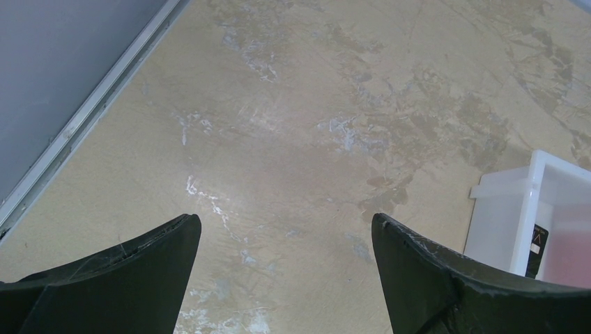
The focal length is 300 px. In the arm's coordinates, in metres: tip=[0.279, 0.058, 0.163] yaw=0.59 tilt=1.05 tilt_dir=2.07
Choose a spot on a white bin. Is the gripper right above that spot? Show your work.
White bin: at (550, 191)
Spot straight below the gripper: (266, 227)
Error right in the image ≈ 0.294 m
Error up in the image ≈ 0.039 m
Image right, in the arm's axes = (cos(yaw), sin(yaw)) = (cos(0.59), sin(0.59)) = (0.831, 0.556)
Image up, in the arm's axes = (-sin(yaw), cos(yaw)) = (-0.556, 0.831)
Move = error right × image right + error up × image up = 0.294 × (0.831, 0.556) + 0.039 × (-0.556, 0.831) = (0.223, 0.196) m
New position = tip + move = (0.279, 0.058) + (0.223, 0.196) = (0.502, 0.254) m
Length of the move = √(0.223² + 0.196²) = 0.297 m
Lined up (within 0.02 m)? 0.297 ≥ 0.02, so no
